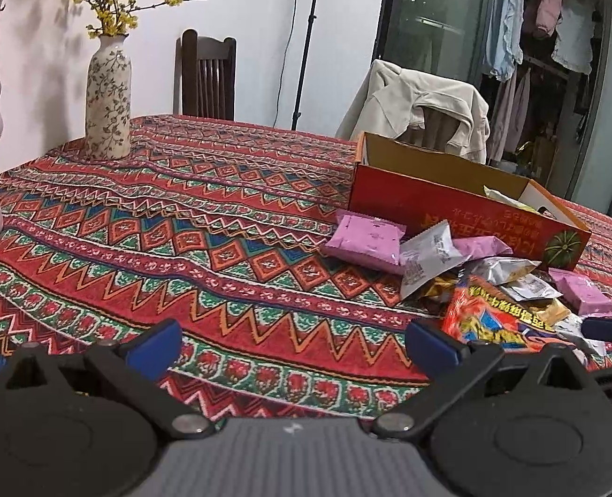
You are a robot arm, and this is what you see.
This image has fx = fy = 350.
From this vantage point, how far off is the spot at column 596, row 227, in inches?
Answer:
25 in
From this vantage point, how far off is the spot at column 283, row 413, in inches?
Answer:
7 in
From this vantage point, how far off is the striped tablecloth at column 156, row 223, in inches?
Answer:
13 in
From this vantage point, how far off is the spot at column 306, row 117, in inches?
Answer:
74 in
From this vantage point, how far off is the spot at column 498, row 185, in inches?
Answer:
22 in
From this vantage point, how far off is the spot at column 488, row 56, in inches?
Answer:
85 in
